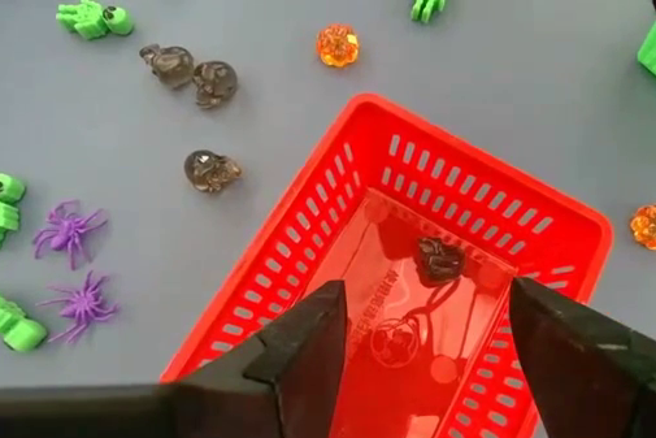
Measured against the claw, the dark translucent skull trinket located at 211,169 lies left.
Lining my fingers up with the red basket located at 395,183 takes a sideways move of 0.006 m left.
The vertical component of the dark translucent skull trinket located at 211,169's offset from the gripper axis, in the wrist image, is 0.013 m up.
